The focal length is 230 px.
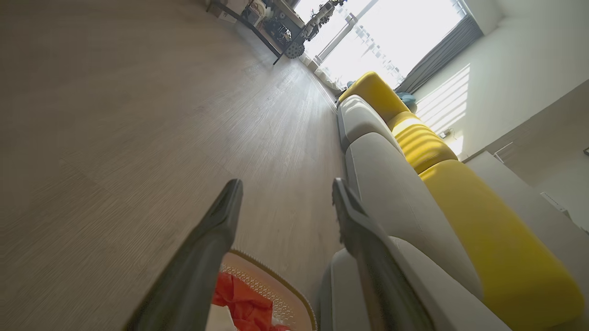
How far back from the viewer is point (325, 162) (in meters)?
1.56

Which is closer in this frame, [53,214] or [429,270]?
[53,214]

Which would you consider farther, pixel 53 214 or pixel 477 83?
pixel 477 83

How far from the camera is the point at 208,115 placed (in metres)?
0.96

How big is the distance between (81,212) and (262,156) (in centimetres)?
69.0

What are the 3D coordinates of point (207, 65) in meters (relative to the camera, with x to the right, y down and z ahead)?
(-0.480, -0.529, 1.262)

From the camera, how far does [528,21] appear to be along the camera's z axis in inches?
110.53

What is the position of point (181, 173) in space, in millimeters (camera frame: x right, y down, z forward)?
(-339, 43, 682)

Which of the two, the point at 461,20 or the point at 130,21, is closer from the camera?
the point at 130,21

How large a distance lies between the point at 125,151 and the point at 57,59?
36.5 centimetres

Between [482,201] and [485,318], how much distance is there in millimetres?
1003

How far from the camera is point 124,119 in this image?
0.66 metres

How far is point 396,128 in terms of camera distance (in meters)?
2.71

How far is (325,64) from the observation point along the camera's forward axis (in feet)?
12.84

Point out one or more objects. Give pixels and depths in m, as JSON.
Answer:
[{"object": "basket", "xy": [281, 288], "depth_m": 0.500}]

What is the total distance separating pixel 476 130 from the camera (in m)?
2.23

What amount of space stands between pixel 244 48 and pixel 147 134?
5.171 ft

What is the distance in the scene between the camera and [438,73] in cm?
365.6
